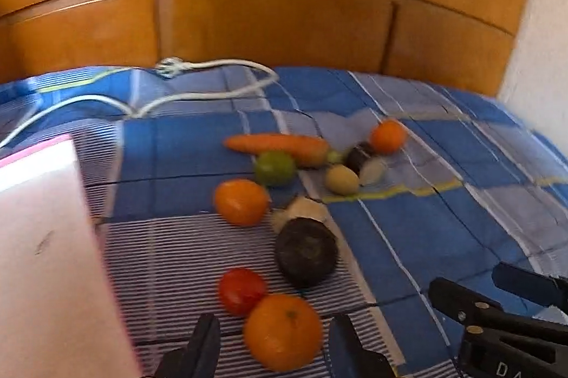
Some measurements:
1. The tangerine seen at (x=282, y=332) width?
3.9 centimeters.
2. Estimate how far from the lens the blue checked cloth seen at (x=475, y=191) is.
30.8 centimeters.
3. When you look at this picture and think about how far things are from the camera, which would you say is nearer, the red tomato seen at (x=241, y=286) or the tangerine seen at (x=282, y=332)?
The tangerine.
